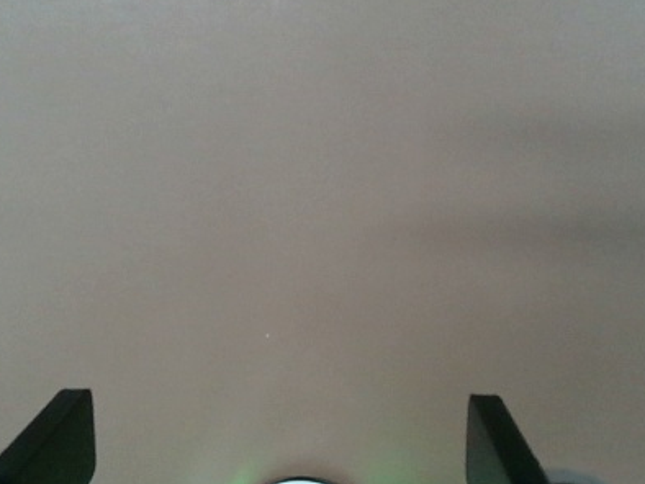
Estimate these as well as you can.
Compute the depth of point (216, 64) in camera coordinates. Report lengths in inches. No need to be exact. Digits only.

23

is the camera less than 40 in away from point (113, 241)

Yes.

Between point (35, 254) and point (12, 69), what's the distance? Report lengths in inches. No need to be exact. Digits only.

8

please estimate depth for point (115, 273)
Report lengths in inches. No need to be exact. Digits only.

26

